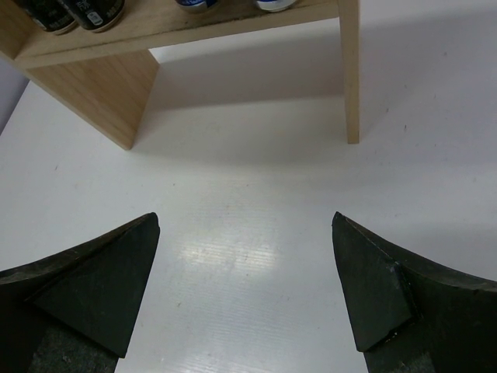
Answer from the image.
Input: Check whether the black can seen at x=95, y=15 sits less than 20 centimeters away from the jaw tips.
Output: nope
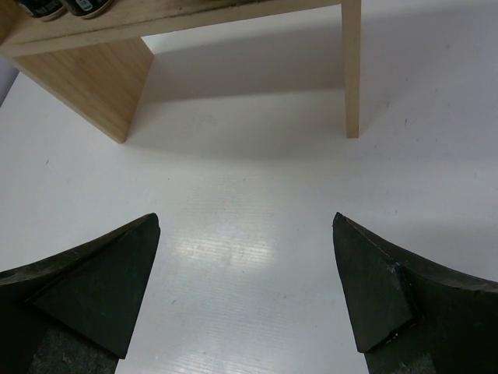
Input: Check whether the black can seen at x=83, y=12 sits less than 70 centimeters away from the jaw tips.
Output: yep
